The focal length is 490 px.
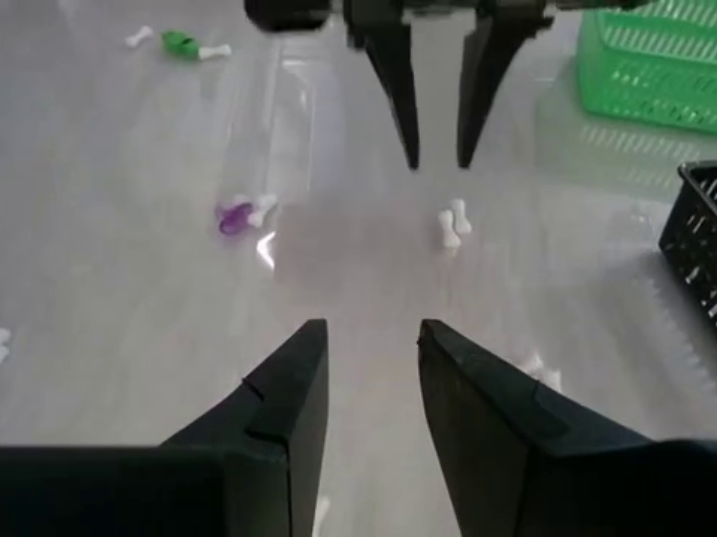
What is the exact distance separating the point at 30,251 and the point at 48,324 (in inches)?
2.00

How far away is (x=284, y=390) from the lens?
0.07m

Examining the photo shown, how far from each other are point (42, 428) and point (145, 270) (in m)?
0.09

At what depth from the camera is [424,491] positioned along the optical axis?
19.9 cm

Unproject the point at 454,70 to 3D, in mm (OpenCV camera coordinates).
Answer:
(75, -155, 381)

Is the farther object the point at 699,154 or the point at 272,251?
the point at 699,154

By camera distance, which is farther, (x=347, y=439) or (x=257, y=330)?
(x=257, y=330)

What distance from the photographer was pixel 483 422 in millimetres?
75

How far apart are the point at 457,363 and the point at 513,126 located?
30.0 cm

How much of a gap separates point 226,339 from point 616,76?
303mm

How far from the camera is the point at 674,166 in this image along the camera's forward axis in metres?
0.33

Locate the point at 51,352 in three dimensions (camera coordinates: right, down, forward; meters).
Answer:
(-0.144, 0.040, 0.221)

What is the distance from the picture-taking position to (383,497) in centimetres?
19.7

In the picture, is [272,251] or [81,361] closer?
[81,361]

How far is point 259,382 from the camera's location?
2.92 inches

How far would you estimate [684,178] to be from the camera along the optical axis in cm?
24.7

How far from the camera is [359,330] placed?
241 mm

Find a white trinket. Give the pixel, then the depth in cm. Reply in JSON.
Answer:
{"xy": [453, 225], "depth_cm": 28.5}
